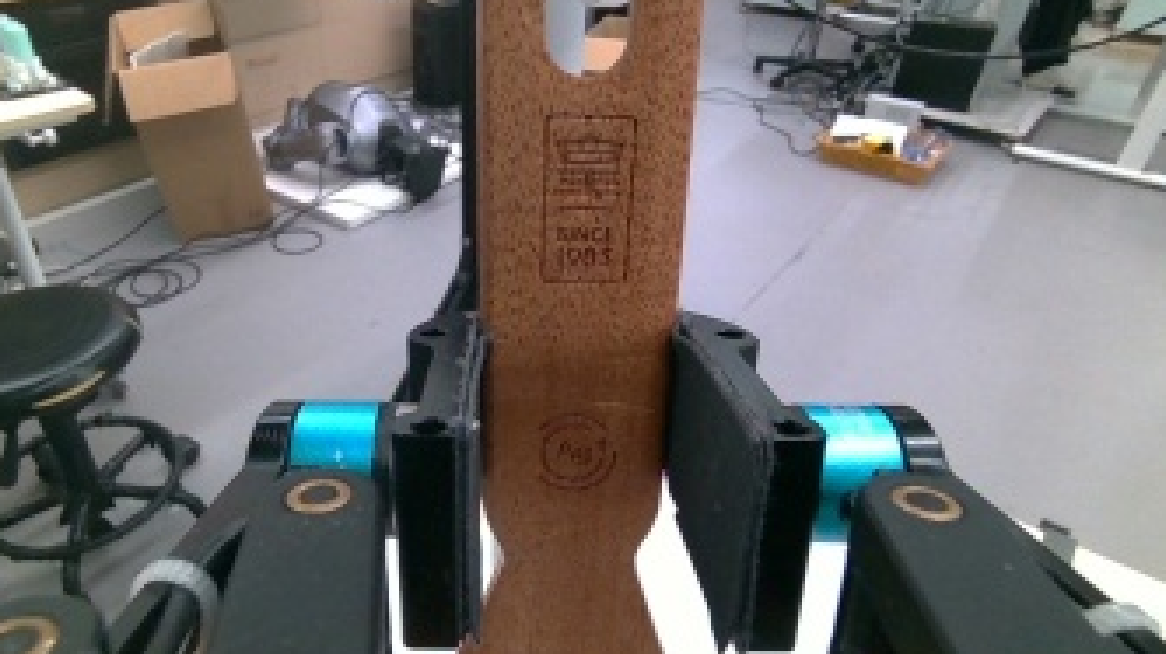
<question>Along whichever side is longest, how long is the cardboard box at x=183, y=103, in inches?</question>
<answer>I'd say 27 in.</answer>
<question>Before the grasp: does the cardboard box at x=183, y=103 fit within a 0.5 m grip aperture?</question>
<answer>yes</answer>
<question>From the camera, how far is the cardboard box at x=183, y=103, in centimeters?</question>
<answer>Depth: 191 cm.</answer>
